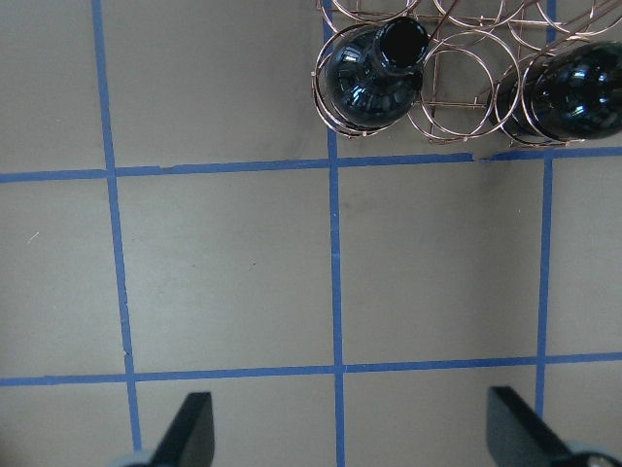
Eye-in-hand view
**Side of the bottle at (376, 94) with respect to the end effector: left or right?
A) right
B) left**
A)

**Report the bottle at (376, 94)'s offset above or below the gripper's aim line in the tool frame.
A) down 13.9 cm
B) up 13.9 cm**
B)

**In gripper-forward terms, how far away is the bottle at (376, 94) from the tips?
A) 6.0 cm
B) 16.1 cm
C) 26.3 cm
D) 9.8 cm**
B)

